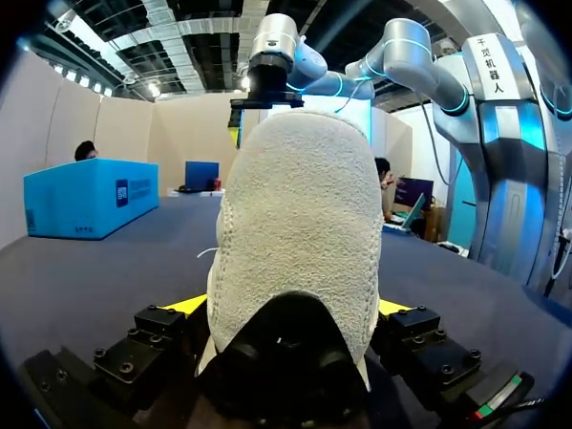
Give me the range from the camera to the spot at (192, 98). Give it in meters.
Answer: 2.022 m
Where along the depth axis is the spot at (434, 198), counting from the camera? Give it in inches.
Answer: 90.9 in
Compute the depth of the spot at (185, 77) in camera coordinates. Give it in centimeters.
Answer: 363.2 cm
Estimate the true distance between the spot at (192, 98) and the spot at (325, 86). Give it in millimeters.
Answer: 2212 mm
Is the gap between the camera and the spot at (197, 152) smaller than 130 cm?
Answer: no
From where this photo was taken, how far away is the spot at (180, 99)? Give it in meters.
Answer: 2.015 m
